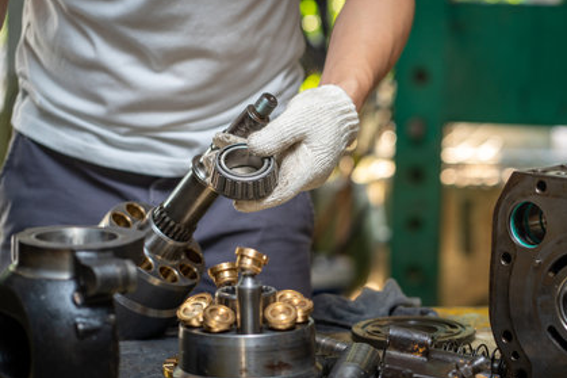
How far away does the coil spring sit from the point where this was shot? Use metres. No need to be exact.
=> 1.7 meters.
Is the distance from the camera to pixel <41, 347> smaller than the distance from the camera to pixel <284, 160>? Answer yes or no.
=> Yes.
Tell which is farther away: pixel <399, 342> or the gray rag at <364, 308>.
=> The gray rag at <364, 308>.
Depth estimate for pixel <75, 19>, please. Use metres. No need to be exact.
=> 1.9 meters.
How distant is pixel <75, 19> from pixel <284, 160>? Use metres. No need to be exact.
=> 0.4 meters.
